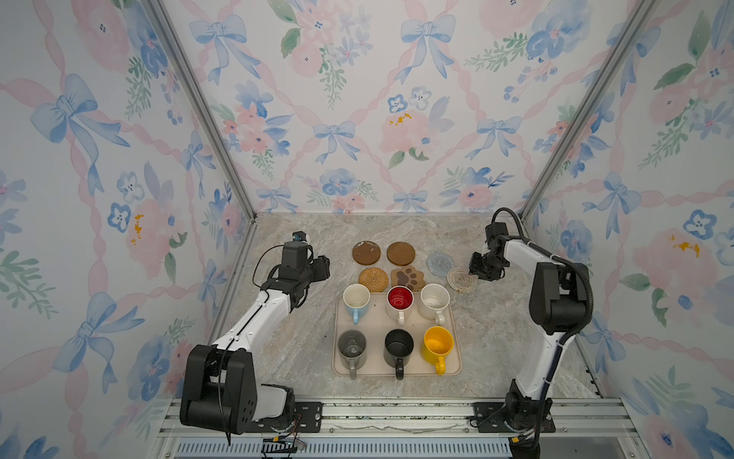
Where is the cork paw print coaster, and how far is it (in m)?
(409, 276), 1.033 m
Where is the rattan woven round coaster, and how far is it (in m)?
(375, 279), 1.022 m
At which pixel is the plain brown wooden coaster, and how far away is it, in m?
(400, 253), 1.105 m
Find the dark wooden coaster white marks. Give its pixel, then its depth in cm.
(366, 253), 110.1 cm
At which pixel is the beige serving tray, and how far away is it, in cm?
(377, 322), 93.3 cm
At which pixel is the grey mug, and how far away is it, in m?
(352, 346), 0.842 m
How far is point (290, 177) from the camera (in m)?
1.124
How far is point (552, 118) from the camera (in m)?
0.940
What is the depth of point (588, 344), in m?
0.907
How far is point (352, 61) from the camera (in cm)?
82.1
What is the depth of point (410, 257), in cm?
108.5
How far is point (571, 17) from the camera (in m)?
0.737
